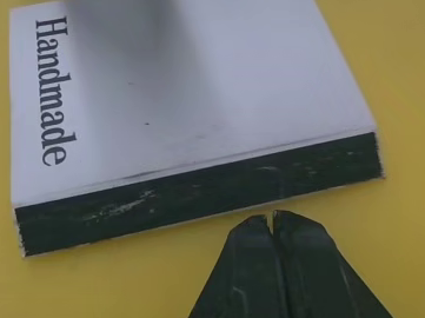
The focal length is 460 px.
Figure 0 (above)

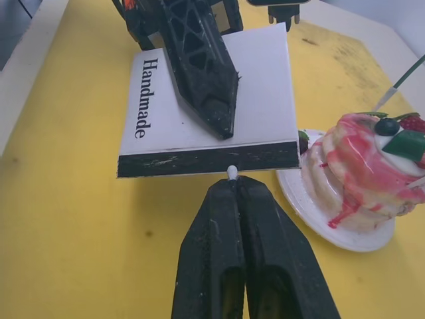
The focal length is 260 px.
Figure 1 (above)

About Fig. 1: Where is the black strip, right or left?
right
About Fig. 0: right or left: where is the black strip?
left
